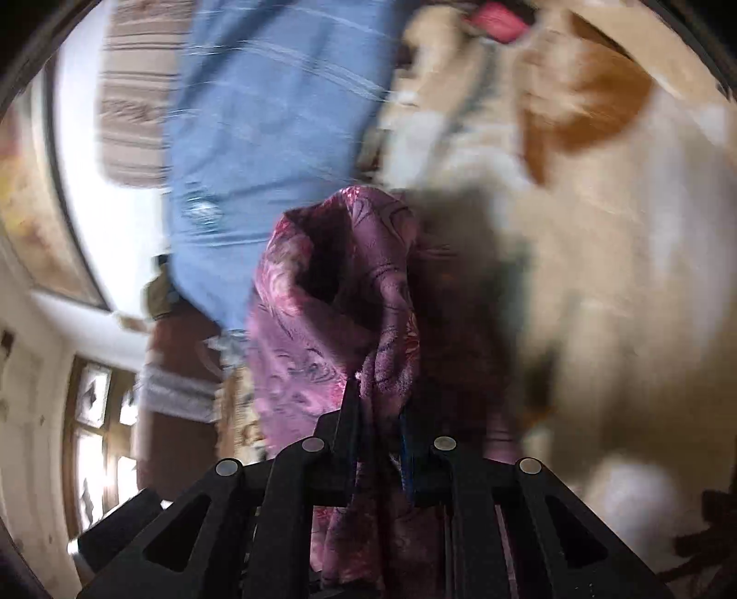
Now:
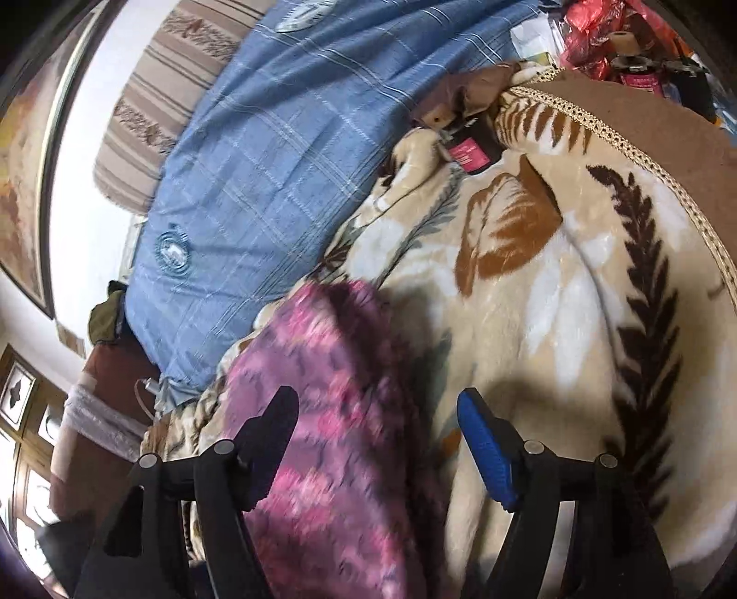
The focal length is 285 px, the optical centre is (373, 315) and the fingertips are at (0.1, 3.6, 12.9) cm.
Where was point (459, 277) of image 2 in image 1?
[527, 162]
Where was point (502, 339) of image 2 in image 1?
[618, 240]
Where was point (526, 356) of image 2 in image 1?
[657, 272]
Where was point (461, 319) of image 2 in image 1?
[543, 217]
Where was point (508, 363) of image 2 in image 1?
[634, 276]
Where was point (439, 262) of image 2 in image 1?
[495, 147]
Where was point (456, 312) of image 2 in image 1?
[534, 207]
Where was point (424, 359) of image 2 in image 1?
[495, 280]
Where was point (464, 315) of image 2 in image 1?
[548, 211]
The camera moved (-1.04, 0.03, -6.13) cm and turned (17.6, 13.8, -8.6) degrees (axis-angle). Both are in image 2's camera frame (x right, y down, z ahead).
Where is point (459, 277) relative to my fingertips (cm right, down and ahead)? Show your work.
Match in image 1: (527, 162)
Lens distortion: too large to triangulate
Depth ≈ 20.7 cm
Right of the camera ≈ 6.4 cm
Down from the camera ≈ -2.8 cm
Offset = (right, down, depth) - fingertips = (6.4, -2.8, 20.7) - (0.1, 3.6, 12.9) = (6.3, -6.4, 7.8) cm
Would closing now pinch that exact spot? no
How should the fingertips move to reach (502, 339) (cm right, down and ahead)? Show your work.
Match in image 1: (618, 240)
Lens distortion: too large to triangulate
Depth ≈ 14.9 cm
Right of the camera ≈ 7.3 cm
Down from the camera ≈ 1.4 cm
Offset = (right, down, depth) - fingertips = (7.3, 1.4, 14.9) - (0.1, 3.6, 12.9) = (7.2, -2.2, 2.0) cm
Would closing now pinch that exact spot? no
